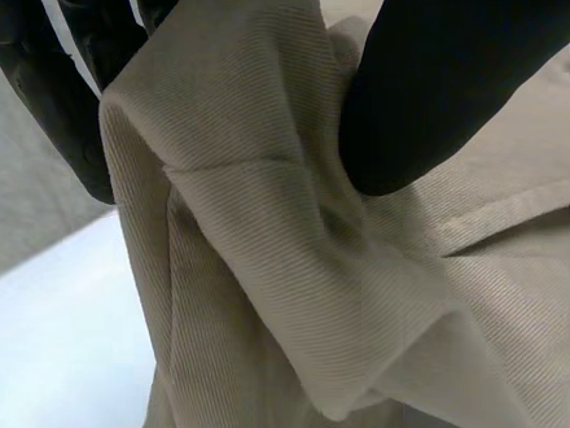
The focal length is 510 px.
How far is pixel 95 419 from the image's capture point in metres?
0.341

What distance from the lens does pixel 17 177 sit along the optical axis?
0.601 meters

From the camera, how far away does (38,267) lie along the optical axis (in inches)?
23.36

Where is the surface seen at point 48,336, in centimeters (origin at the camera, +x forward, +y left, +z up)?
(45.0, 21.7, -11.2)

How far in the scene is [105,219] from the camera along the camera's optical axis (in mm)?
666

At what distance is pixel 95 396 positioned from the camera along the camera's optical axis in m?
0.362

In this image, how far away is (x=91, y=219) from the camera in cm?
67.2

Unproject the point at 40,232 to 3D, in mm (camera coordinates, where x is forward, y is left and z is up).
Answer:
(632, 316, -24)

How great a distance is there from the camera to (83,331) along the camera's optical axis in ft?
1.447

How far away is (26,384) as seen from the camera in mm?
393

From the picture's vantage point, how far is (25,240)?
62.1 cm

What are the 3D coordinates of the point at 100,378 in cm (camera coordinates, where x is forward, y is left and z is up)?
(37.9, 14.1, -12.5)

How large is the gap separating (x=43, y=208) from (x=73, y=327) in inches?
9.44
